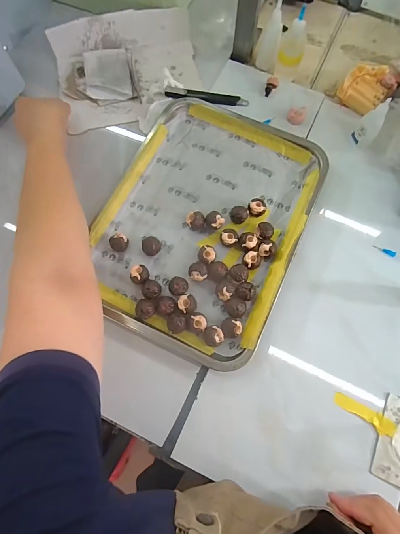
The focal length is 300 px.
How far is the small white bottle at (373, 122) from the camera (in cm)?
42.9
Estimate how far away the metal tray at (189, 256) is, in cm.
41.1
